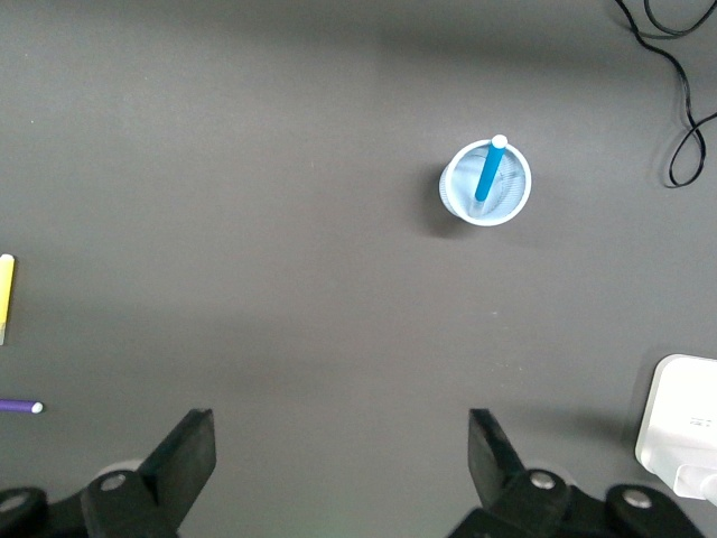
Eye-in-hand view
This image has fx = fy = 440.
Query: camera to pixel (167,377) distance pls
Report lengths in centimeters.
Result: Around 60.7 cm
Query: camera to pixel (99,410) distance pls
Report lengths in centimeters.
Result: Around 61.9 cm
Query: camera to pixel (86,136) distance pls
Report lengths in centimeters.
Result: Around 56.3 cm
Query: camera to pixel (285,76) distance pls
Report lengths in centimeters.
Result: Around 54.2 cm
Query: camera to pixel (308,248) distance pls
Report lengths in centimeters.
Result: Around 57.2 cm
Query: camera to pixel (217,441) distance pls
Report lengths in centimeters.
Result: Around 61.8 cm
